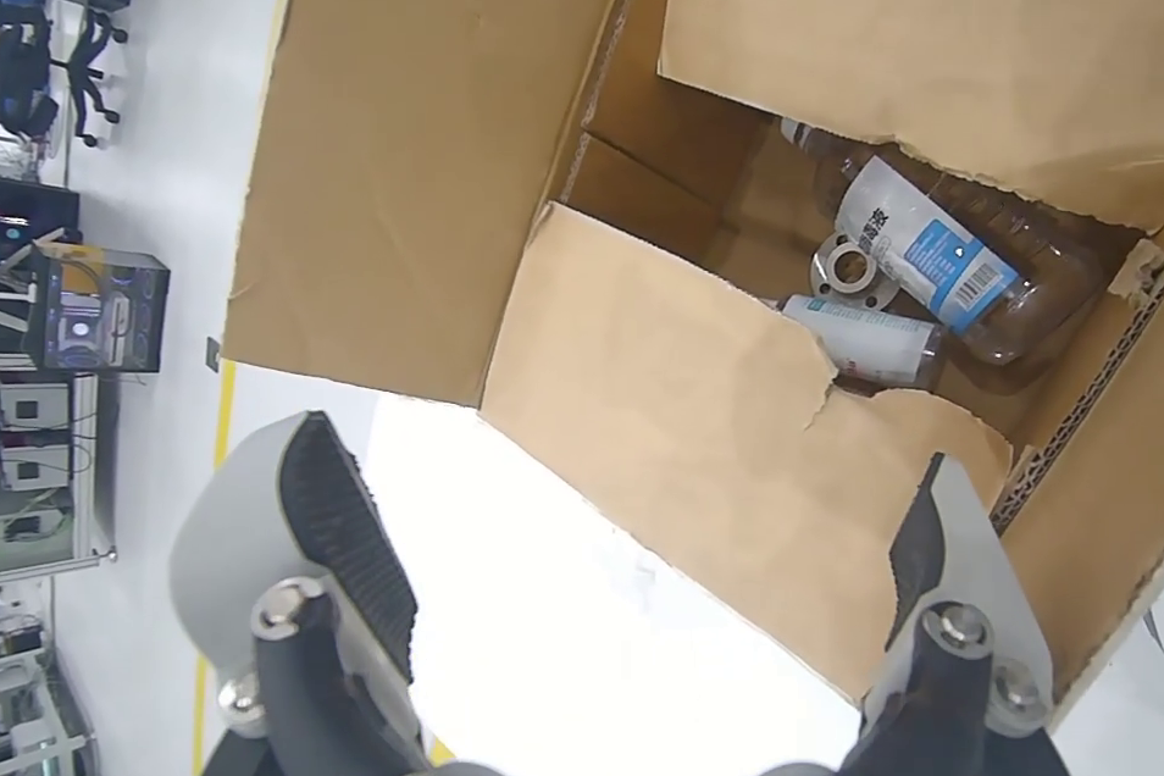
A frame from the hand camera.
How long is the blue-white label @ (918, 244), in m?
0.093 meters.
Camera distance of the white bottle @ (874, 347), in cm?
32.6 centimeters.
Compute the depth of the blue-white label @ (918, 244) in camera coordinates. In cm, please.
28.8 centimeters.
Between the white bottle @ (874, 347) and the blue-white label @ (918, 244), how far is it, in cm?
6.0 centimeters.
